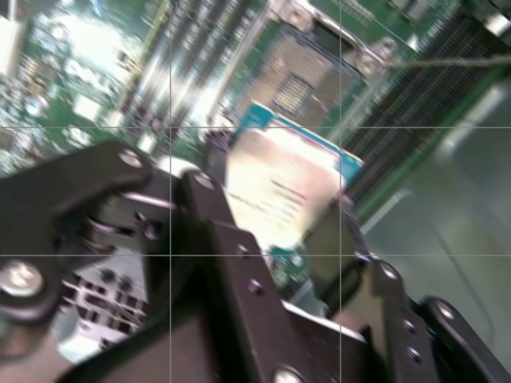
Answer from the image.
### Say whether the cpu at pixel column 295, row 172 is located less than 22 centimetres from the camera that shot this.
yes

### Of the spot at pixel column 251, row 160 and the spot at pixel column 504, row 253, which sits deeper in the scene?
the spot at pixel column 504, row 253

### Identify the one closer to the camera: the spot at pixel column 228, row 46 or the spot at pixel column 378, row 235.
the spot at pixel column 228, row 46

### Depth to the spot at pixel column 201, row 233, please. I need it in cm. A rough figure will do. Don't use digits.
nine centimetres

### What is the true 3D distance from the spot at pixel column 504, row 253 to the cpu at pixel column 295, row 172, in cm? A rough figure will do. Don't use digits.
eleven centimetres

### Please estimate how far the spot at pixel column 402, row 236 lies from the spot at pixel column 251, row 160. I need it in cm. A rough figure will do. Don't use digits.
fourteen centimetres

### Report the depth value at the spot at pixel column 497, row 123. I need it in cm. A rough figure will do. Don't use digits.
twenty-two centimetres

